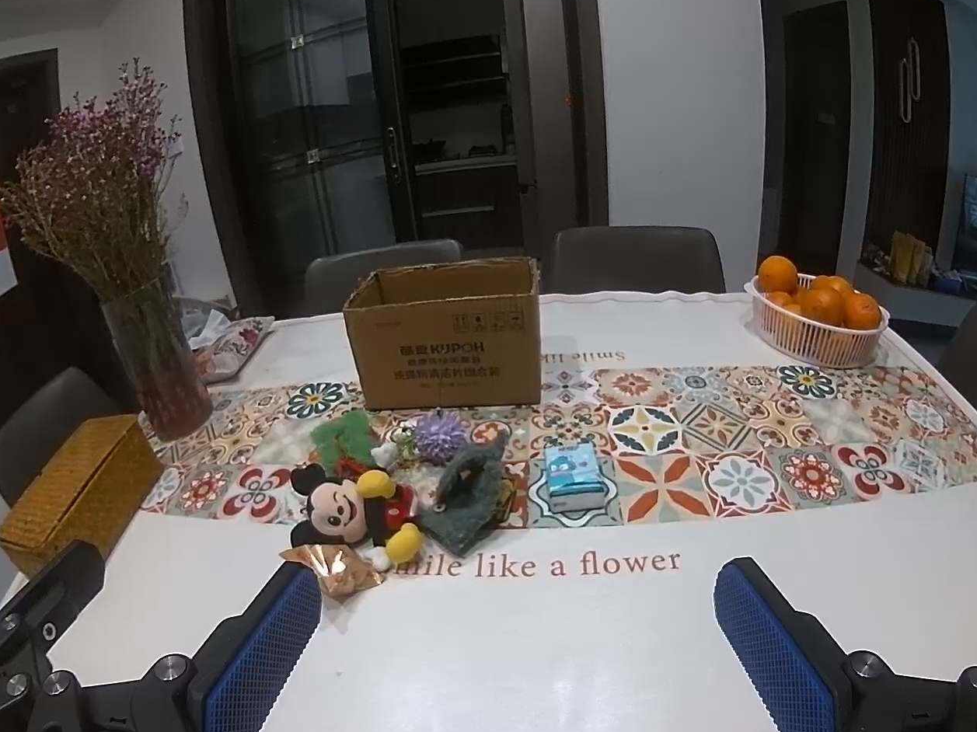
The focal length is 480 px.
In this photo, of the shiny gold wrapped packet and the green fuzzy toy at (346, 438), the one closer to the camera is the shiny gold wrapped packet.
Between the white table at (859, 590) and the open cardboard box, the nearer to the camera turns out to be the white table.
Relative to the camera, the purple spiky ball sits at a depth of 51 cm.
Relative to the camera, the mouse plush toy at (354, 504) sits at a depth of 43 cm.
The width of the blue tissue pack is 5 cm.
